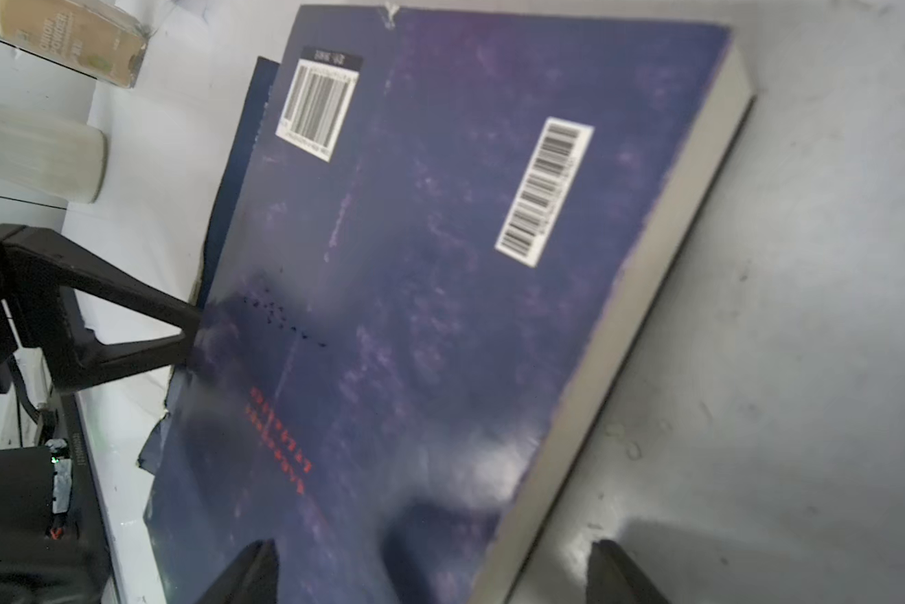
Using a camera-centered coordinate system with x right, y down, z forward, where is the blue book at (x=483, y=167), in inches? -> [0.4, -1.0, 3.7]
From the gripper's fingertips, what is the position of the barcode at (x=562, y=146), in inches? Axes: x right, y down, z forward. -> [0.9, -3.0, -0.5]
